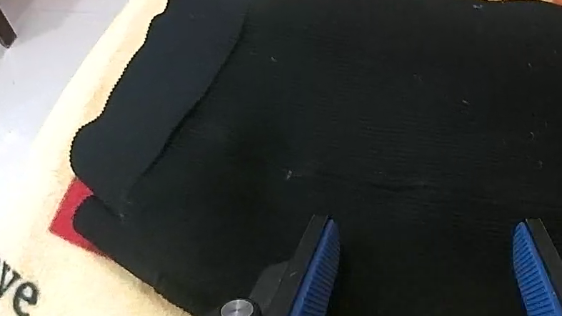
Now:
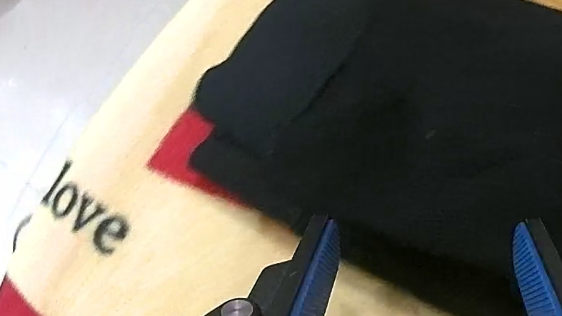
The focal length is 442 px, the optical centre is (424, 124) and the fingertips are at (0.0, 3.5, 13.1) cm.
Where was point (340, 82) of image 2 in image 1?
[195, 124]
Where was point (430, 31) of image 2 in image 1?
[296, 48]
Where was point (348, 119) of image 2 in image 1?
[200, 165]
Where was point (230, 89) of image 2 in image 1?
[95, 147]
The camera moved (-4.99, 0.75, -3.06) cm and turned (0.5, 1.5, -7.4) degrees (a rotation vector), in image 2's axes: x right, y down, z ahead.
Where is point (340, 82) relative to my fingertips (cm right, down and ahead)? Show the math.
In image 1: (195, 124)
Lens distortion: too large to triangulate
Depth ~ 16.7 cm
Right of the camera = (x - centre x) * depth / focal length = (340 - 424) * 16.7 / 442 = -3.2 cm
Down from the camera = (y - centre y) * depth / focal length = (82 - 124) * 16.7 / 442 = -1.6 cm
Offset = (right, down, depth) - fingertips = (-3.2, -1.6, 16.7) - (0.0, 3.5, 13.1) = (-3.2, -5.1, 3.6) cm
Is that point where the fingertips would close? no
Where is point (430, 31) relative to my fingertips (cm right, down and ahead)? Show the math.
In image 1: (296, 48)
Lens distortion: small
With the camera's turn undone = (296, 48) rotated by (-0.5, -1.5, 7.4) degrees = (294, 35)
Disparity in x = 294 - 430 = -136 px
Pixels from centre = 294 - 424 = -130 px
Depth = (focal length * move right - pixels from centre * move ahead) / disparity = (442 * (-4.99) - (-130) * (-3.06)) / (-136) = (-2205.58 - 397.8) / (-136) = -2603.38 / (-136) = 19.1 cm
Right of the camera = (x - centre x) * depth / focal length = (430 - 424) * 19.1 / 442 = 0.3 cm
Down from the camera = (y - centre y) * depth / focal length = (31 - 124) * 19.1 / 442 = -4.0 cm
Offset = (right, down, depth) - fingertips = (0.3, -4.0, 19.1) - (0.0, 3.5, 13.1) = (0.3, -7.5, 6.0) cm
Is that point where the fingertips would close? no
